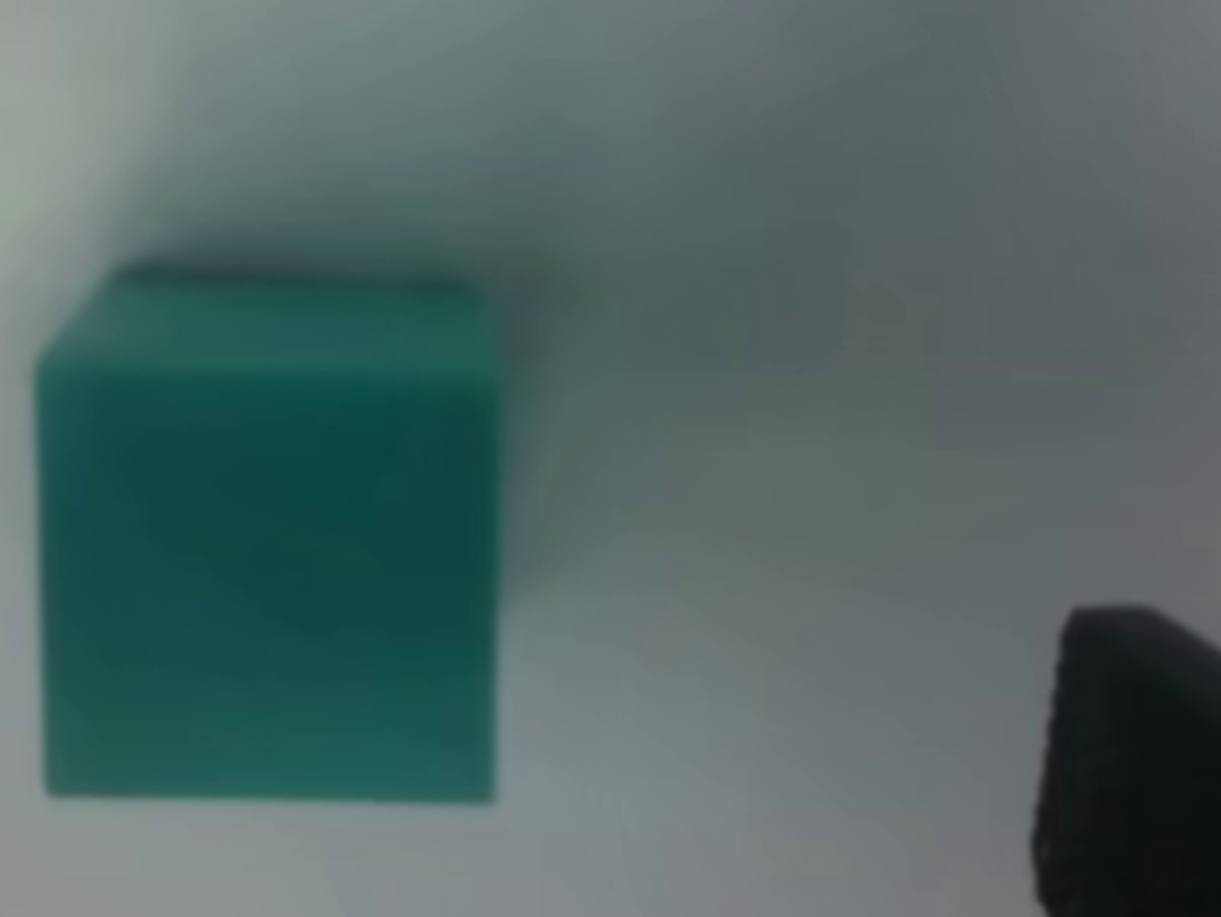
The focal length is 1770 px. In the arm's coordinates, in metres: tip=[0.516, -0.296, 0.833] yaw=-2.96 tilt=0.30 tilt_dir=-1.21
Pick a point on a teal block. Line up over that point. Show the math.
Teal block: pixel (273, 535)
Spot straight below the gripper: (416, 574)
Offset right in the image ≈ -0.013 m
Offset up in the image ≈ 0.003 m
Image right, in the arm's axes = (cos(yaw), sin(yaw)) = (cos(-2.96), sin(-2.96)) = (-0.984, -0.181)
Image up, in the arm's axes = (-sin(yaw), cos(yaw)) = (0.181, -0.984)
Move = offset right · image right + offset up · image up = -0.013 · (-0.984, -0.181) + 0.003 · (0.181, -0.984) = (0.013, -0.001) m
New position = tip + move = (0.516, -0.296) + (0.013, -0.001) = (0.529, -0.297) m
Distance to move = √(0.013² + (-0.001)²) = 0.013 m
Lined up before the move (within 0.02 m)? 0.013 < 0.02, so yes
